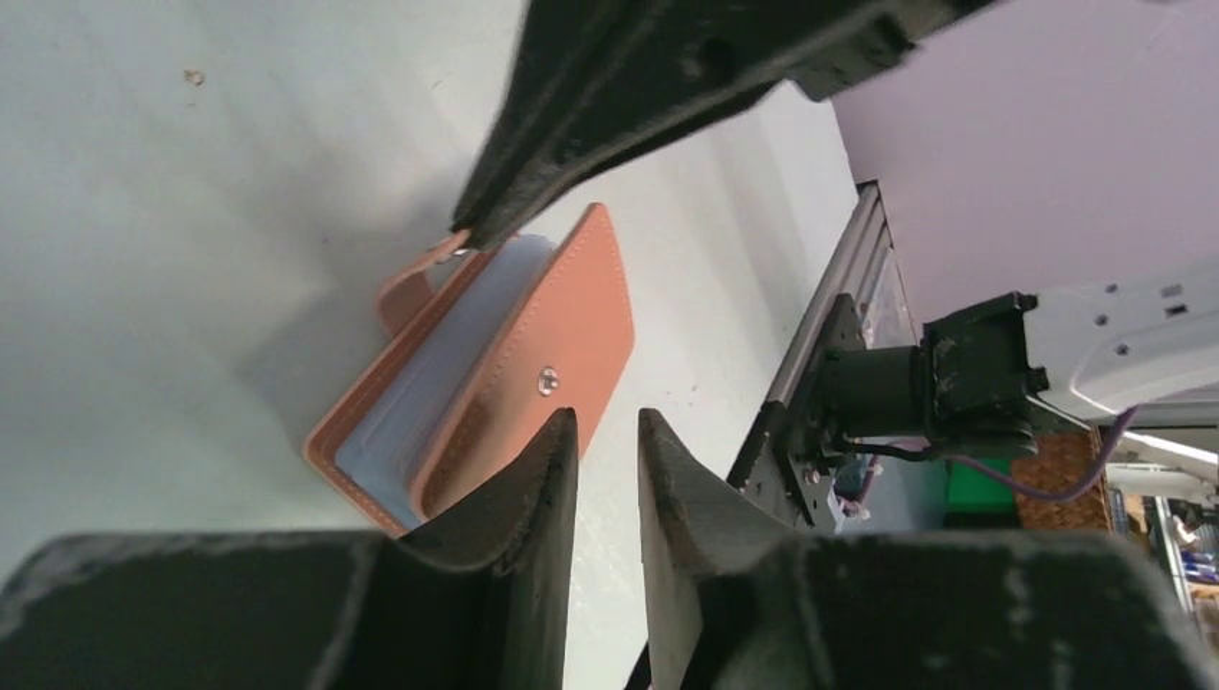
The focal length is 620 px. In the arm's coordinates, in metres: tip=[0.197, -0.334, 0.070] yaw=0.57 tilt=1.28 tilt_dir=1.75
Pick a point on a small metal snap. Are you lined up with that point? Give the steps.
Small metal snap: pixel (546, 381)
Going straight down, the gripper lands at: (437, 432)
Gap right in the image ≈ 0.009 m
Gap up in the image ≈ 0.013 m
Image right, in the arm's axes = (cos(yaw), sin(yaw)) = (cos(0.57), sin(0.57)) = (0.842, 0.540)
Image up, in the arm's axes = (-sin(yaw), cos(yaw)) = (-0.540, 0.842)
Move = gap right × image right + gap up × image up = 0.009 × (0.842, 0.540) + 0.013 × (-0.540, 0.842) = (0.001, 0.016) m
Goal = tip + move = (0.197, -0.334) + (0.001, 0.016) = (0.198, -0.318) m
Distance to move = √(0.001² + 0.016²) = 0.016 m
Lined up (within 0.02 m)? 0.016 < 0.02, so yes
